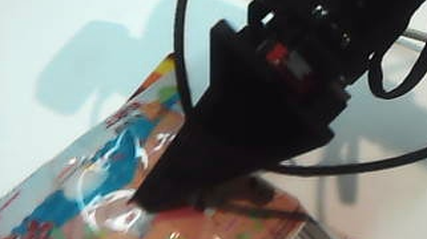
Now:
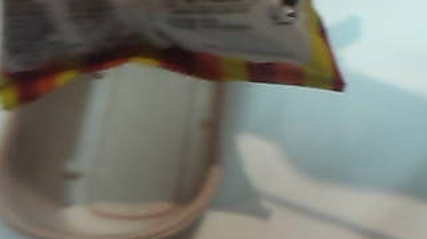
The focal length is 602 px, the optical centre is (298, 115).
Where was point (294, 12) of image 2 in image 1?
moved
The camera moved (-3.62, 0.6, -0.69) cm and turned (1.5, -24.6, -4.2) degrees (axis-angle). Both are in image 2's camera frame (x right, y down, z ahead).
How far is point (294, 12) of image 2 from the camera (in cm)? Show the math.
Match in image 1: it moved, so can't triangulate
Estimated depth ≈ 21.5 cm
